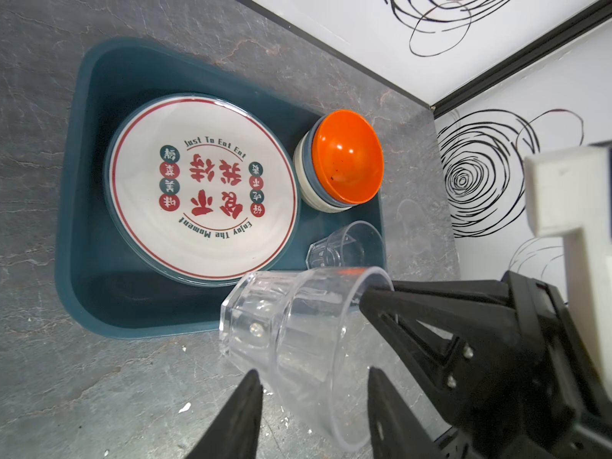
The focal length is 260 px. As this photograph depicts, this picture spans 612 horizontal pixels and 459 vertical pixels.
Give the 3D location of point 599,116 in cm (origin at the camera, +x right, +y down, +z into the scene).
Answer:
(58.7, -21.2, 49.0)

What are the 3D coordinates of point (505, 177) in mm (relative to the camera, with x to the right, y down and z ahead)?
(497, -120, 618)

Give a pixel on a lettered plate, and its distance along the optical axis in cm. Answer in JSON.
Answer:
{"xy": [202, 186], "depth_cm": 29.3}

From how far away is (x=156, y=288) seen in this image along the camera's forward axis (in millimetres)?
272

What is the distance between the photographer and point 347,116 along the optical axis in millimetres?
332

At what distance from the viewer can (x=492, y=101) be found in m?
0.650

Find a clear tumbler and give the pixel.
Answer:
(289, 337)

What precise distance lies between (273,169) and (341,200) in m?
0.096

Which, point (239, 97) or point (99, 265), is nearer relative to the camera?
point (99, 265)

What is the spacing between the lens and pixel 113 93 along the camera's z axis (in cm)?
25.4

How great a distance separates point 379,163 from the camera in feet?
1.173

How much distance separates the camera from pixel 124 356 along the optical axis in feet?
0.823

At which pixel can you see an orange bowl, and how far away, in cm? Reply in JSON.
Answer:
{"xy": [349, 159], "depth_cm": 36.3}

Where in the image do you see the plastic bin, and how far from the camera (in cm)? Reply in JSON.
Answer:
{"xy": [75, 222], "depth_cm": 19.8}

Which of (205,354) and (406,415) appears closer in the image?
(406,415)

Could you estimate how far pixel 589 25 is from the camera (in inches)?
19.43

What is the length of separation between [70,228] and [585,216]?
0.946ft

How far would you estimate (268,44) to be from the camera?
42.4 cm

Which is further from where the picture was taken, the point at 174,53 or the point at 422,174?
the point at 422,174

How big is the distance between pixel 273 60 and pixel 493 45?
51.9cm

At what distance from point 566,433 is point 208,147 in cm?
33.7
